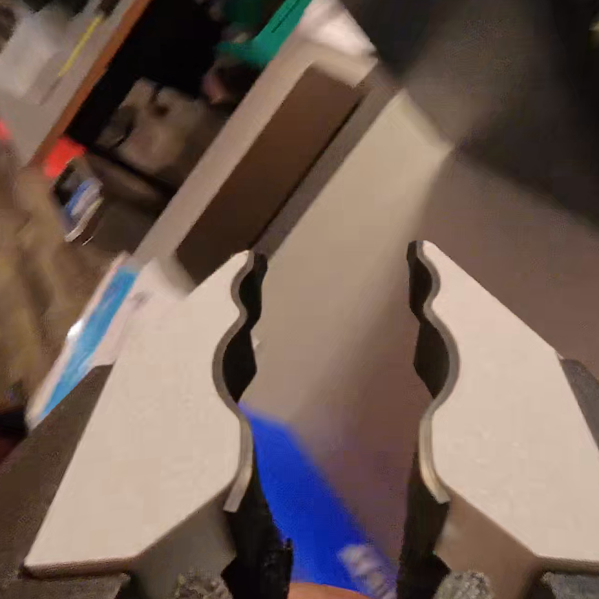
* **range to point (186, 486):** 7.2 centimeters
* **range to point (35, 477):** 7.5 centimeters
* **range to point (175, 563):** 6.6 centimeters
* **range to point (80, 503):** 7.1 centimeters
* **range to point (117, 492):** 7.2 centimeters
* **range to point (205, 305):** 11.0 centimeters
